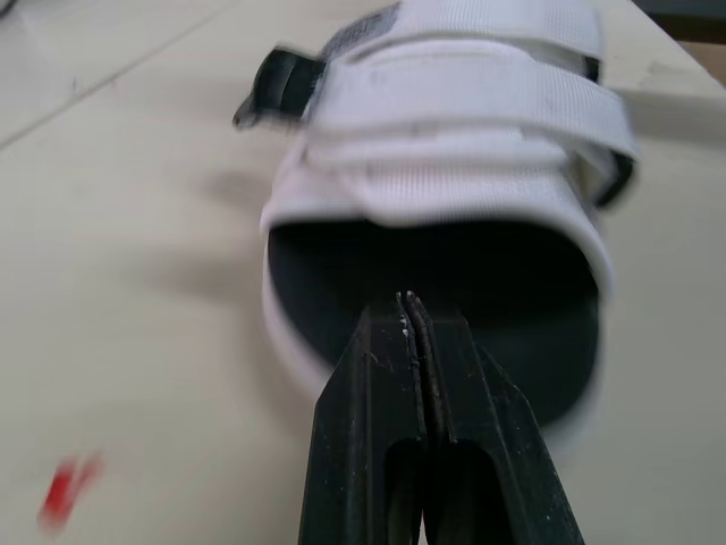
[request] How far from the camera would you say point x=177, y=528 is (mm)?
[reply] 95 millimetres
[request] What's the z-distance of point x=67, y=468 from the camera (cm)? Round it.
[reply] 10 centimetres
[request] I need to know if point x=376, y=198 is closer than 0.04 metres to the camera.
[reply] No
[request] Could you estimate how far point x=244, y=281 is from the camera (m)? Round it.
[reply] 0.15 metres
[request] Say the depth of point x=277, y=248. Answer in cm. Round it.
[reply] 12 centimetres
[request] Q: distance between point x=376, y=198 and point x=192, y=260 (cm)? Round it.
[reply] 9 centimetres
